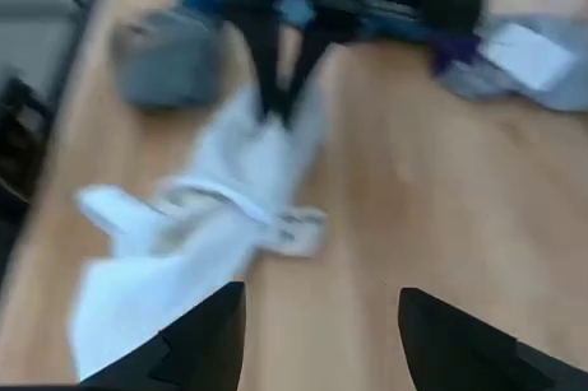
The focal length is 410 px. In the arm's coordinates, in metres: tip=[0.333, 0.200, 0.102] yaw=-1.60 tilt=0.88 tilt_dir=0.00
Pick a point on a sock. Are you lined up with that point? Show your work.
Sock: at (195, 218)
Spot straight below the gripper: (317, 378)
Offset right in the picture ≈ -0.062 m
Offset up in the picture ≈ 0.076 m
Picture right, in the arm's axes = (cos(yaw), sin(yaw)) = (cos(-1.60), sin(-1.60)) = (-0.029, -1.000)
Picture up, in the arm's axes = (-sin(yaw), cos(yaw)) = (1.000, -0.029)
Move = offset right × picture right + offset up × picture up = -0.062 × (-0.029, -1.000) + 0.076 × (1.000, -0.029) = (0.078, 0.060) m
Goal = tip + move = (0.333, 0.200) + (0.078, 0.060) = (0.411, 0.260) m
Distance to move = √(0.078² + 0.060²) = 0.098 m
Lined up (within 0.02 m)? 0.098 ≥ 0.02, so no
